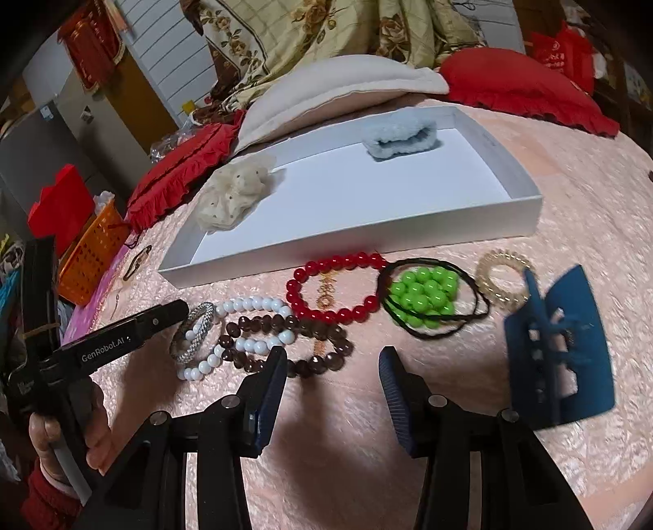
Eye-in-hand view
(1) is the camera less than 30 cm away from the point at column 403, row 142
(Y/N)
Solution: Y
(2) Which of these is closer to the viewer: the point at column 123, row 357 or the point at column 406, row 426?
Solution: the point at column 406, row 426
(3) How far away from the viewer does the point at column 163, row 285 sit?
Solution: about 26.0 cm
(4) Please report the distance between the lens and the point at column 238, row 435.
Solution: about 6.7 cm
(5) how about the point at column 500, row 251, is it farther than 7 cm from the camera
(Y/N)
Solution: Y
(6) what depth is the point at column 223, row 320 at
Solution: about 18.5 cm
(7) What's the as-the-crow-flies distance from the point at column 406, row 426 to the point at column 238, row 435?
Solution: about 5.4 cm
